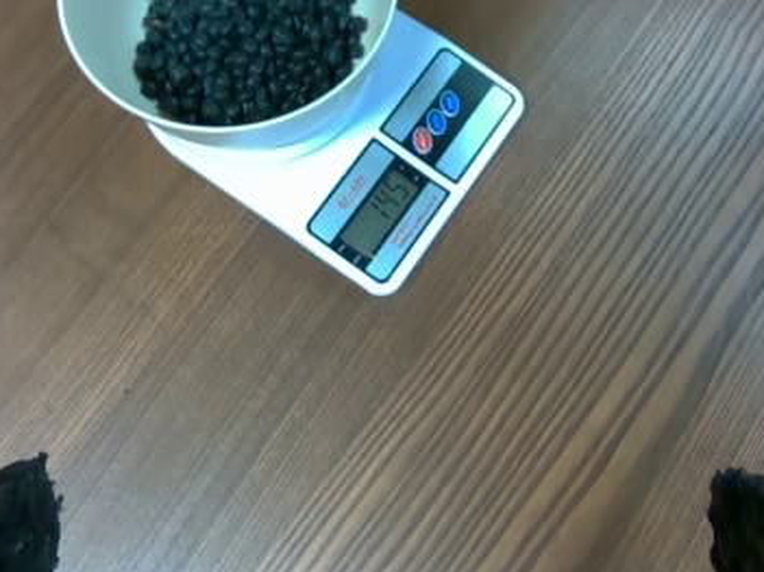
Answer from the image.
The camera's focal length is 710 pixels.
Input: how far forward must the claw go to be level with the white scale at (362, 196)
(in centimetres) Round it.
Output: 31
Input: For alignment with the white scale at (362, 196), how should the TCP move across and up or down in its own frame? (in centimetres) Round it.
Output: 2 left; 8 down
